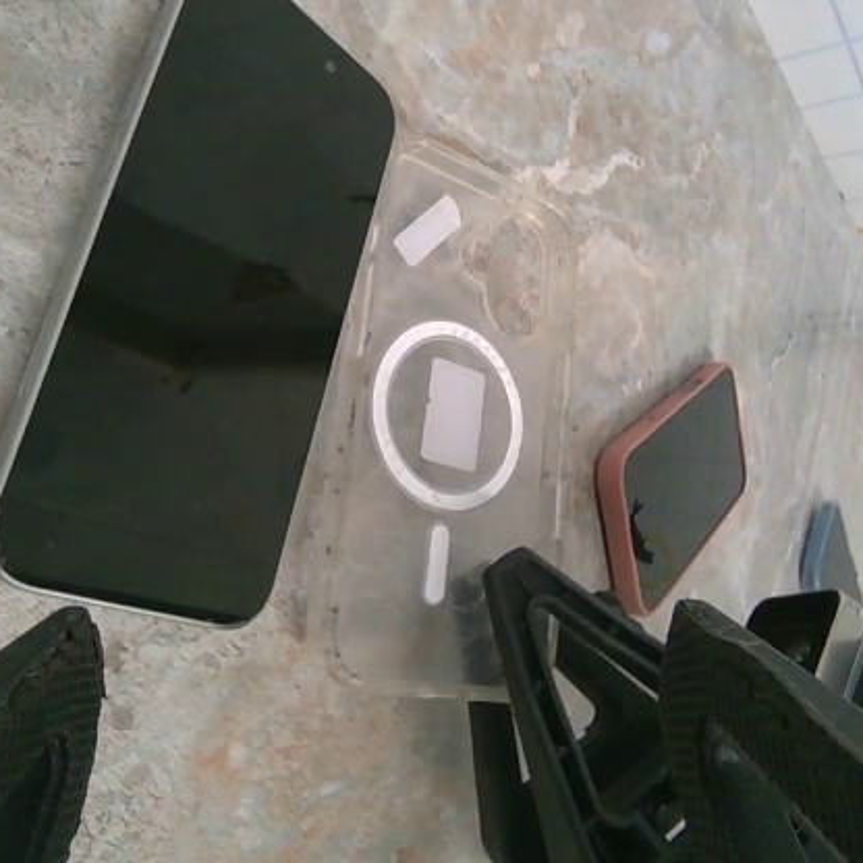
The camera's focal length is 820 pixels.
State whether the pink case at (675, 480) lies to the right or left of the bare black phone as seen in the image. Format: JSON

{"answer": "right"}

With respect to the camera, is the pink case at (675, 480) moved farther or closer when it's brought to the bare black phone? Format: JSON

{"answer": "closer"}

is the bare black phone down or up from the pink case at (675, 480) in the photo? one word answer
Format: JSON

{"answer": "up"}

